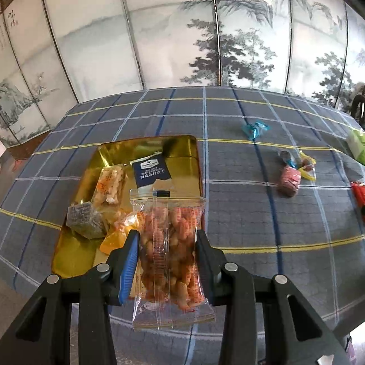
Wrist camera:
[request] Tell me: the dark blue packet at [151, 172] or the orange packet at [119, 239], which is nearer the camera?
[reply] The orange packet.
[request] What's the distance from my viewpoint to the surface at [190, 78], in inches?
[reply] 36.7 inches.
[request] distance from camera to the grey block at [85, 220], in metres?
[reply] 0.175 metres.
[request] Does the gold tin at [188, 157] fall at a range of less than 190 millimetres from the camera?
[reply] Nope.
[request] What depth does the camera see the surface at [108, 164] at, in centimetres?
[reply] 30.6 centimetres.
